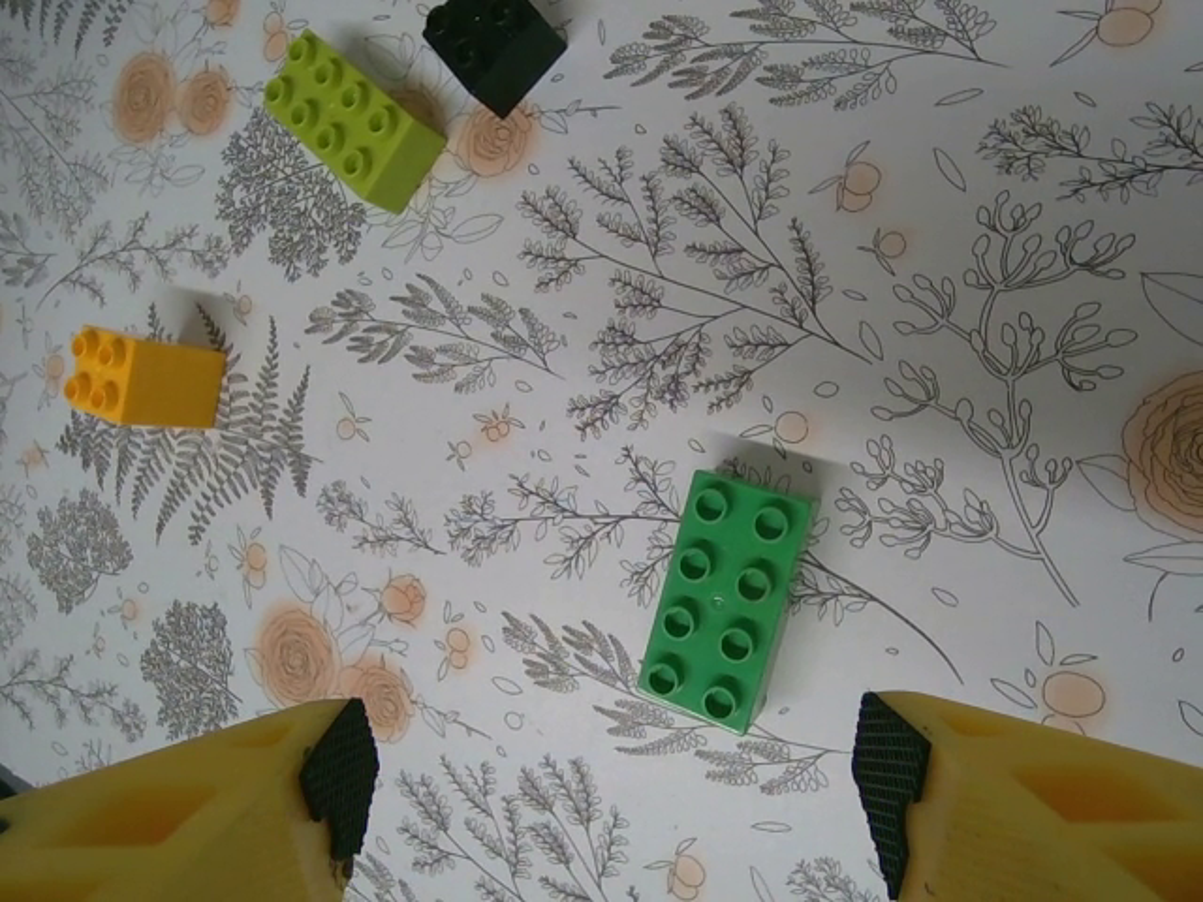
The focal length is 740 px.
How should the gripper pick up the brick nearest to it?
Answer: Close the fingers gently on its two long sides and lift it straight up.
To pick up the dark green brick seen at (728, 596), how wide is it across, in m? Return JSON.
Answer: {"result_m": 0.032}
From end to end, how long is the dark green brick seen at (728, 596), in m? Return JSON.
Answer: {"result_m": 0.061}
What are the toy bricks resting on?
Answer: A white surface with a floral print
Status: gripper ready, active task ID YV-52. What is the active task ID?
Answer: The active task ID is YV-52.
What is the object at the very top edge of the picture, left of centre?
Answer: A black or very dark toy brick
